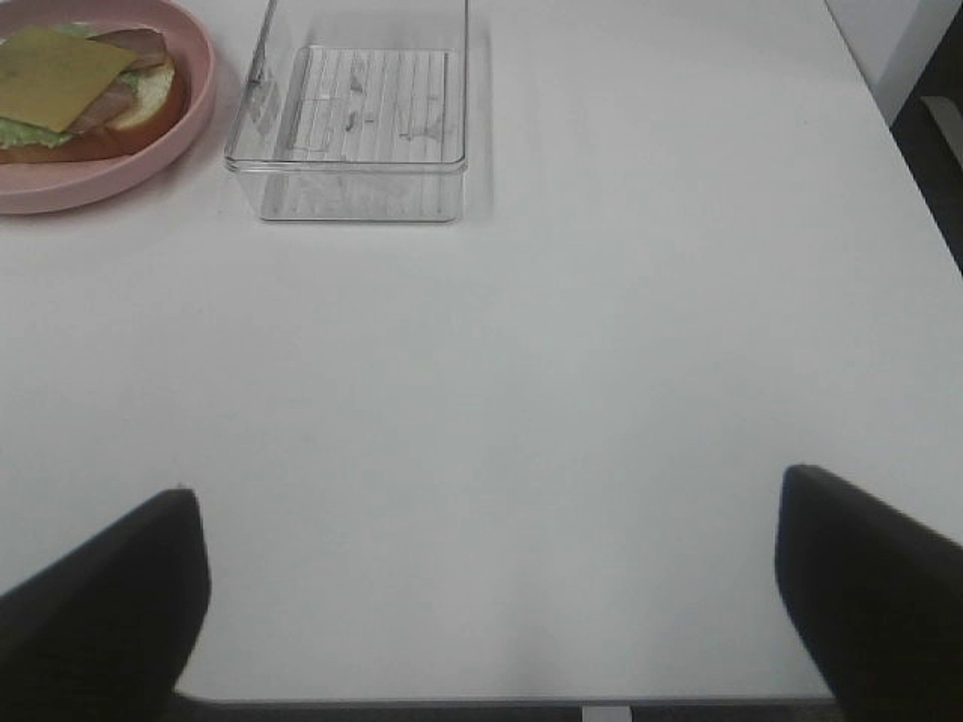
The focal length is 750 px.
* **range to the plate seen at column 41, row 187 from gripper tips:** 40.6 cm
